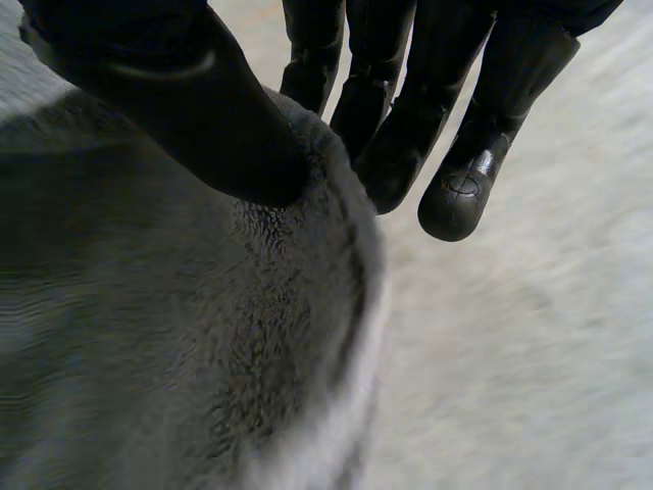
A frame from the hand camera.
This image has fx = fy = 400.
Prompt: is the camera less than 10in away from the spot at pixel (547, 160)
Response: no

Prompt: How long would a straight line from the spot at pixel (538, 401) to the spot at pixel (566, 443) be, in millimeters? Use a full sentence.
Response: A straight line from the spot at pixel (538, 401) to the spot at pixel (566, 443) would be 54mm long.

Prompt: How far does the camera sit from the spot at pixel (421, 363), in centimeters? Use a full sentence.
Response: From the viewpoint of this photo, the spot at pixel (421, 363) is 52.8cm away.

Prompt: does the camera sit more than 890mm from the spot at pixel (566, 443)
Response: no

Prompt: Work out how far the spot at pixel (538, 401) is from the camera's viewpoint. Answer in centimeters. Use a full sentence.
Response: From where the picture was taken, the spot at pixel (538, 401) is about 49.6cm away.

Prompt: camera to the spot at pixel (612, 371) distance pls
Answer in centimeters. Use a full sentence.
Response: In this image, the depth of the spot at pixel (612, 371) is roughly 49.5cm.

